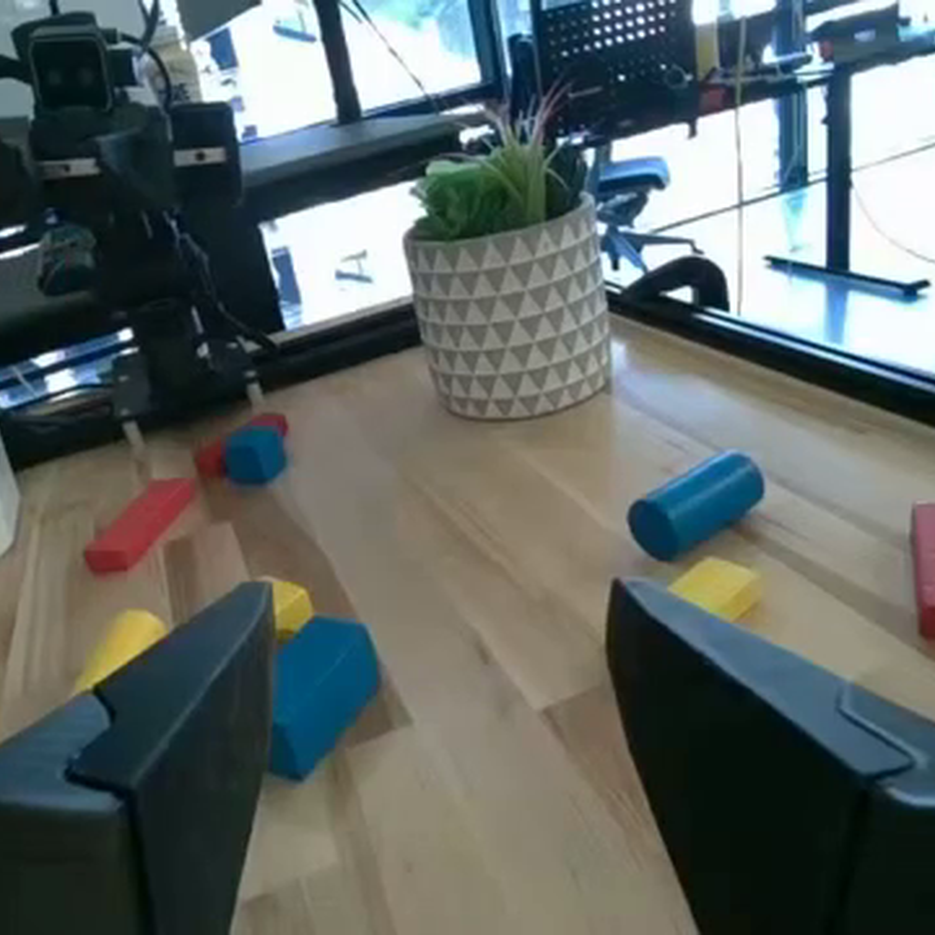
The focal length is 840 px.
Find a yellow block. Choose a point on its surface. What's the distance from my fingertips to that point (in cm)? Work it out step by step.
Where the fingertips would meet: at (449, 613), depth ≈ 10.9 cm
Yellow block: at (715, 585), depth ≈ 34.6 cm
Ahead = object depth − fingertip depth = 34.6 − 10.9 = 23.7 cm
Right of the fingertips ≈ 13.3 cm
Down from the fingertips ≈ 2.9 cm
Distance = √(ahead² + right² + down²) = √(23.7² + 13.3² + 2.9²) = 27.3 cm
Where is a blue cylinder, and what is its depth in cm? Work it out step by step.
Pixel: (715, 492)
Edge pixels: (636, 541), (756, 469)
Size in pixels = √((756 − 636)² + (541 − 469)²) = 140 px
Real size ≈ 7.0 cm
Distance from the camera = focal length × real size / size in pixels = 840 × 7.0 / 140 = 42.0 cm
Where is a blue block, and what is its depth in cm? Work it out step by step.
Pixel: (331, 660)
Edge pixels: (321, 759), (331, 619)
Size in pixels = √((331 − 321)² + (759 − 619)²) = 140 px
Real size ≈ 5.6 cm
Distance from the camera = focal length × real size / size in pixels = 840 × 5.6 / 140 = 33.6 cm
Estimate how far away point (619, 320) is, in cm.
71.9
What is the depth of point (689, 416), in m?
0.524
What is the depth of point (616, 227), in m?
2.866
